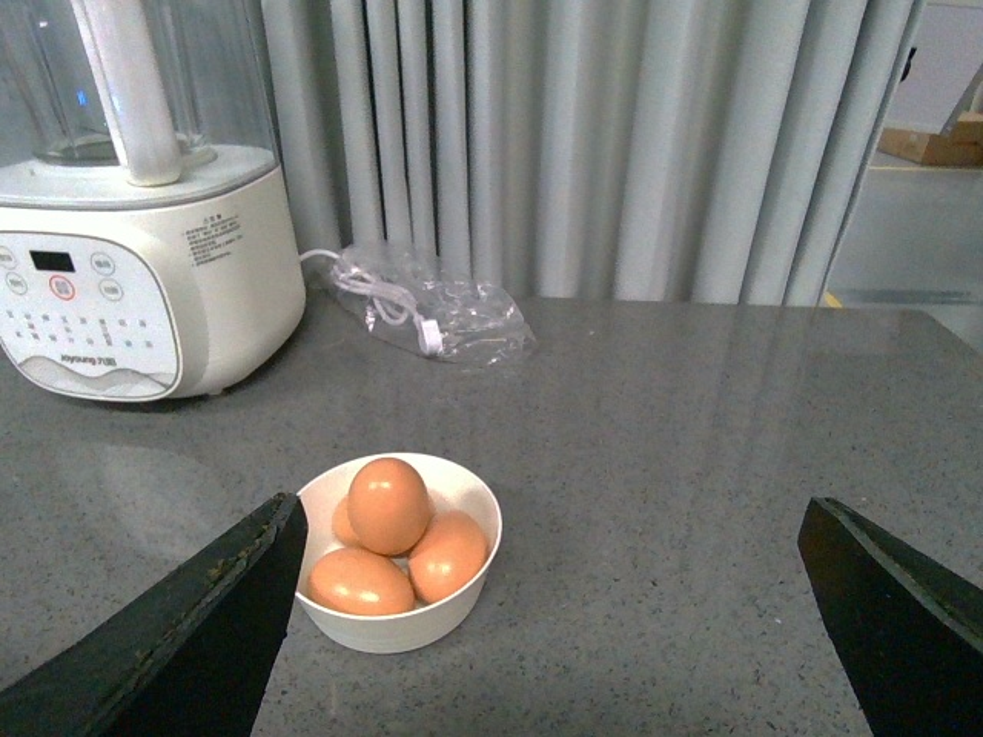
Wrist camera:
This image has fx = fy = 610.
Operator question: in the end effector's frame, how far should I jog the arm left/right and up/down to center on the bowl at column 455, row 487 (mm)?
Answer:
left by 31 mm, down by 172 mm
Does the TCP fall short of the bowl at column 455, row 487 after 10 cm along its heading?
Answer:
yes
